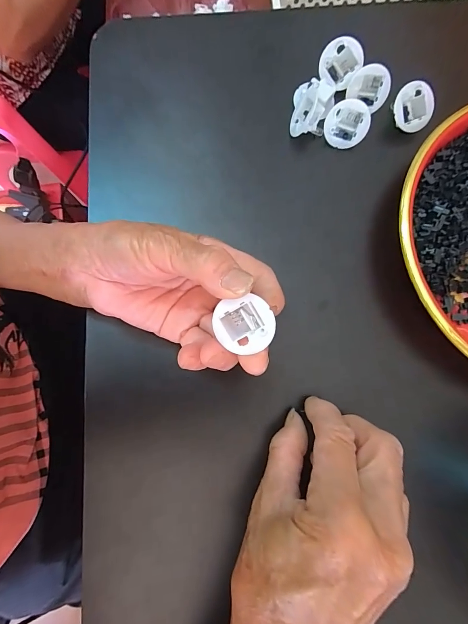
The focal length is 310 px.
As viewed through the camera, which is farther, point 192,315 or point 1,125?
point 1,125

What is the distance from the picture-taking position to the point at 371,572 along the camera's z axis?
0.131 metres

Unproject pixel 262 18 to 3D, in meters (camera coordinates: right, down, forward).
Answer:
(0.025, -0.261, 0.280)

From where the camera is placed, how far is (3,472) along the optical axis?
11.86 inches

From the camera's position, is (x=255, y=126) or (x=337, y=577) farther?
(x=255, y=126)

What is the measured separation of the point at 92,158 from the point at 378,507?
0.510m

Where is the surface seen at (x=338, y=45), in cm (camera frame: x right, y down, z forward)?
(8.0, -20.4, 24.1)

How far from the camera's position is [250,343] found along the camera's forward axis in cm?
16.5

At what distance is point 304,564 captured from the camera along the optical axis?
0.134 meters

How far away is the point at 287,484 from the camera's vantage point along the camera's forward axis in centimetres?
17.1

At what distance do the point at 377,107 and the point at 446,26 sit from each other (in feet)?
0.405

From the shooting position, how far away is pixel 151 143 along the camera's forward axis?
17.01 inches

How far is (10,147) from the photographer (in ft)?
2.439

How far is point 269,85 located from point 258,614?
17.45 inches

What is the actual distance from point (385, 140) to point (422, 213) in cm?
9.0

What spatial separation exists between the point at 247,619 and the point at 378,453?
97 mm

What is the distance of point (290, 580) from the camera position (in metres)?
0.135

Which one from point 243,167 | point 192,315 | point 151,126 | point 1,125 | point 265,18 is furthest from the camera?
point 1,125

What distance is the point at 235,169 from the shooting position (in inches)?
18.54

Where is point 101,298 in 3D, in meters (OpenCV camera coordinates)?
(-0.081, -0.008, 0.192)

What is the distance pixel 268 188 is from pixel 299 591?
18.84 inches

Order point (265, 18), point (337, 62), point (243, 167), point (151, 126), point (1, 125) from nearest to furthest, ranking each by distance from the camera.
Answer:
1. point (337, 62)
2. point (265, 18)
3. point (151, 126)
4. point (243, 167)
5. point (1, 125)

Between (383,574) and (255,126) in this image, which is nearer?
(383,574)
